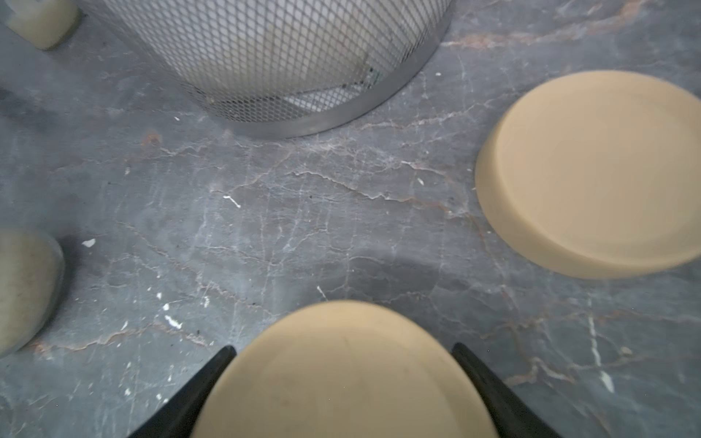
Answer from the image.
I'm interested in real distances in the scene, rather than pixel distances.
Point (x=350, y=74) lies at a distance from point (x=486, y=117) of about 0.08 metres.
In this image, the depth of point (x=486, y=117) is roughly 0.13 metres.
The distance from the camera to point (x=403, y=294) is 0.12 metres.
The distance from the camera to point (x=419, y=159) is 0.14 metres.
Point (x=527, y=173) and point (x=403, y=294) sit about 0.07 metres from each other.
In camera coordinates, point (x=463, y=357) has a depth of 0.09 metres.
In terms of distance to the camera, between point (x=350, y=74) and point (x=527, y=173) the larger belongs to point (x=350, y=74).
